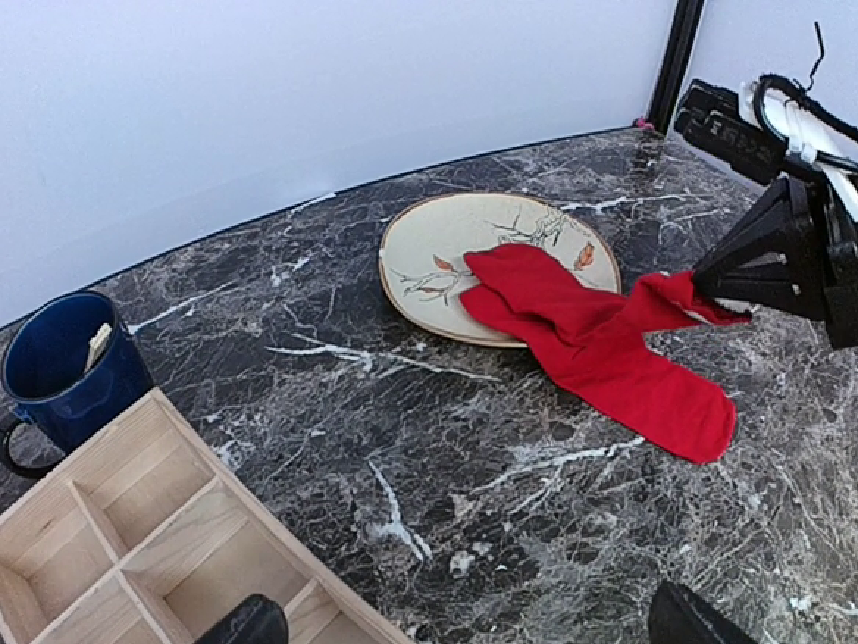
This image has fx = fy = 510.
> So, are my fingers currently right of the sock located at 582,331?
no
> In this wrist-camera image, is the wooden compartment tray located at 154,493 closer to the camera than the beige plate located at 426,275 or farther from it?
closer
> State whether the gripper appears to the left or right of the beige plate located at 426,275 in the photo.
right
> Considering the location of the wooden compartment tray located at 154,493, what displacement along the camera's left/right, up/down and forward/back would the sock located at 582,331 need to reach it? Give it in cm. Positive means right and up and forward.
[-27.2, -10.2, -6.7]
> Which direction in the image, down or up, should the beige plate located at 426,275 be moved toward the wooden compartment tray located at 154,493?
down
